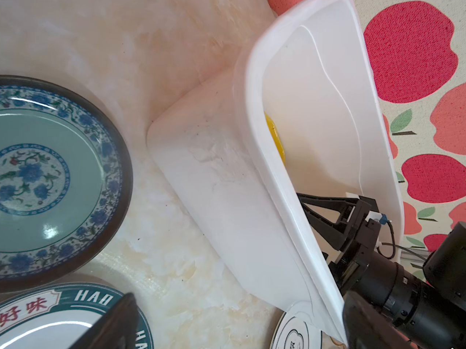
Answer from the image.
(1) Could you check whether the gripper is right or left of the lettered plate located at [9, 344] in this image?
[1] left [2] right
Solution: [2]
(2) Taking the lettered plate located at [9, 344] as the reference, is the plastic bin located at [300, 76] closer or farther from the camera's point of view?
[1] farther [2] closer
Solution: [1]
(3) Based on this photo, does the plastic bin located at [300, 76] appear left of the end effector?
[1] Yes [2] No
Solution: [2]
